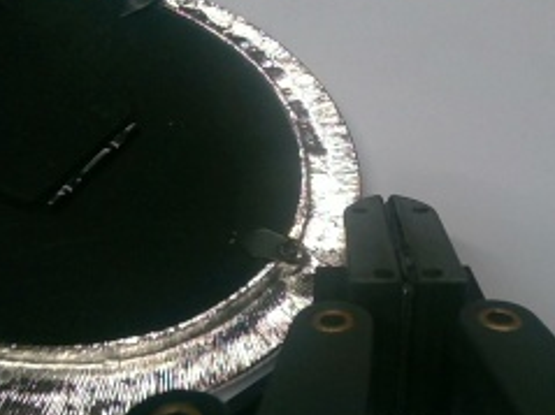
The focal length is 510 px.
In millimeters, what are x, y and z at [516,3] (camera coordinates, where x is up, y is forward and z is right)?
(70, 162, 81)

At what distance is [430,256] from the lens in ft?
0.241

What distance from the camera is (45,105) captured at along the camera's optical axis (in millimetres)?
123

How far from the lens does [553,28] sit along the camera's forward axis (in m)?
0.154

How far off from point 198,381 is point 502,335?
0.162ft

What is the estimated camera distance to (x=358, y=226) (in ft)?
0.277

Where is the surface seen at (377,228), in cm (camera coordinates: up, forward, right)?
(-0.4, 8.3, 1.7)

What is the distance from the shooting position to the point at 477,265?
11.4 cm

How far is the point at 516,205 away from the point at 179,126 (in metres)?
0.084

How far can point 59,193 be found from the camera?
0.106 metres

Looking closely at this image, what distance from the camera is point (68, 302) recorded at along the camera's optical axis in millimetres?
94

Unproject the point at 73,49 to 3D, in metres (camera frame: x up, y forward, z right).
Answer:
(0.042, 0.140, -0.053)

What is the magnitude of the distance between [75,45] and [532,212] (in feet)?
0.418

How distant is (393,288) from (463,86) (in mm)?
97

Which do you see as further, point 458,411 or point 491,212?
point 491,212

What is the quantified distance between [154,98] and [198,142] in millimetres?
22

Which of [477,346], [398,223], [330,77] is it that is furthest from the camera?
[330,77]

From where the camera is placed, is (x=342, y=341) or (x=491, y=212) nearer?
(x=342, y=341)

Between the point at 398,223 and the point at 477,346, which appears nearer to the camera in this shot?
the point at 477,346

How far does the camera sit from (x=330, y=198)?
0.326 ft

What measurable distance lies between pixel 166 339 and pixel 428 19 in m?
0.129

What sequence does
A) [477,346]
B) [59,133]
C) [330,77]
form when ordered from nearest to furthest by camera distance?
[477,346]
[59,133]
[330,77]

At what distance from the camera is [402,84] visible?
0.146 metres
